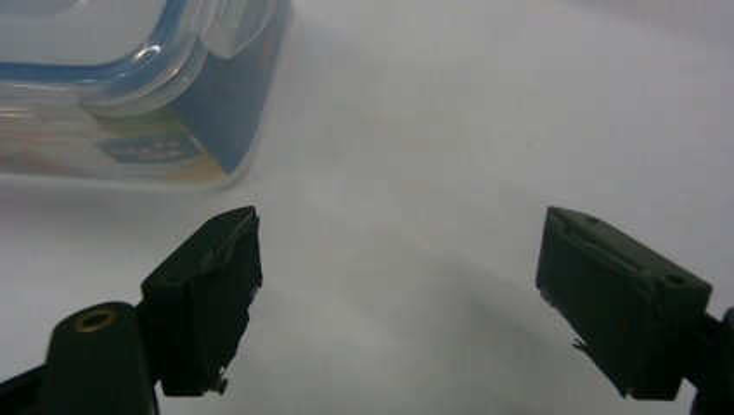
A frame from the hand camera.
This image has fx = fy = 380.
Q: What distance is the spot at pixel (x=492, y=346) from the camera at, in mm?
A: 129 millimeters
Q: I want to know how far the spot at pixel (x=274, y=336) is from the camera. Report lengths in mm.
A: 133 millimeters
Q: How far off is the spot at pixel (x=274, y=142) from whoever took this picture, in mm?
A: 162 millimeters
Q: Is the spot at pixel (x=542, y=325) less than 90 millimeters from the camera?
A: no
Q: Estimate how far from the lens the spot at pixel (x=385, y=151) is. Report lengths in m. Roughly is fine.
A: 0.16 meters
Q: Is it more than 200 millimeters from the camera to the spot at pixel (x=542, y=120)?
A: no
